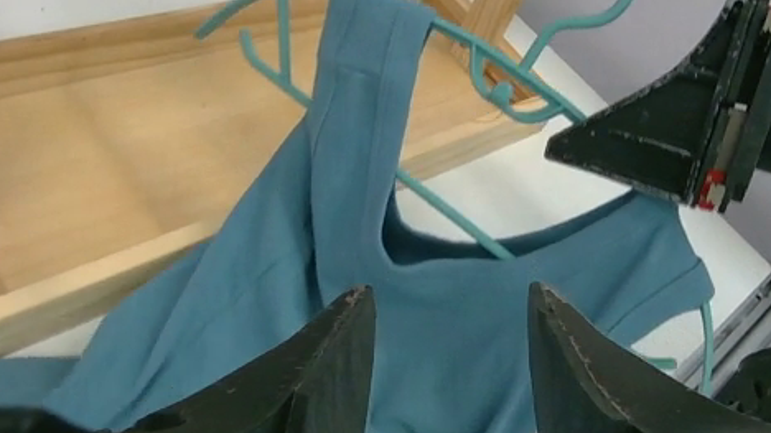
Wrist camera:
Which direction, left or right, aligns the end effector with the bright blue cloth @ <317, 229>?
Left.

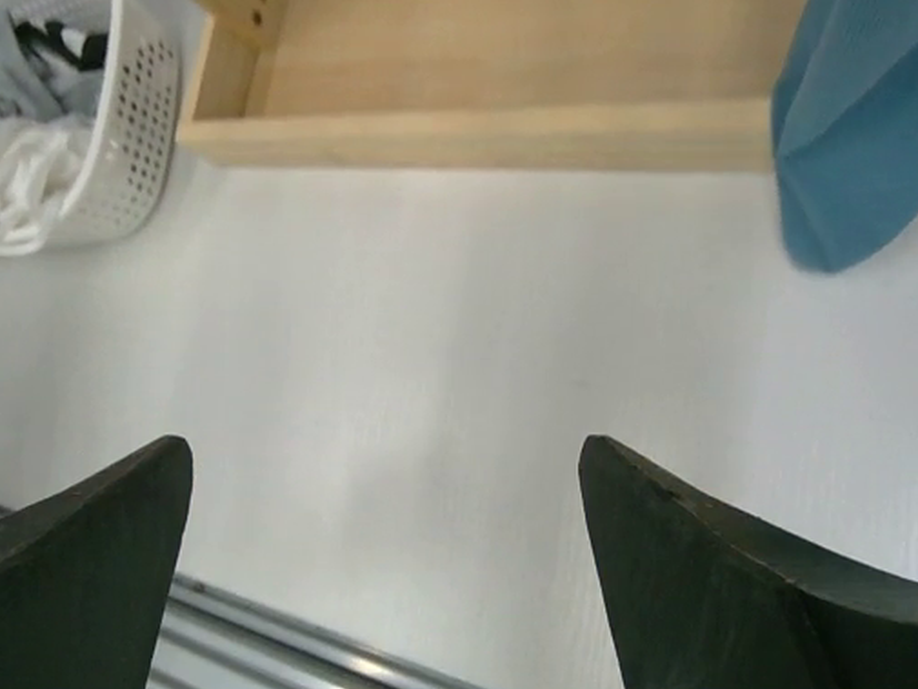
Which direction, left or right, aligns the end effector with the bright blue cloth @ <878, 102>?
Right.

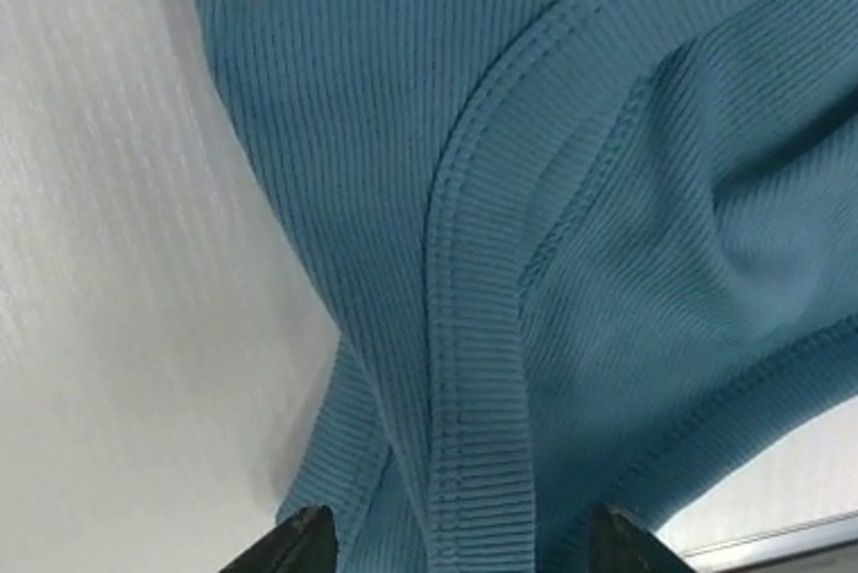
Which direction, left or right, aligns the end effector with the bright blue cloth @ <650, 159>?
Right.

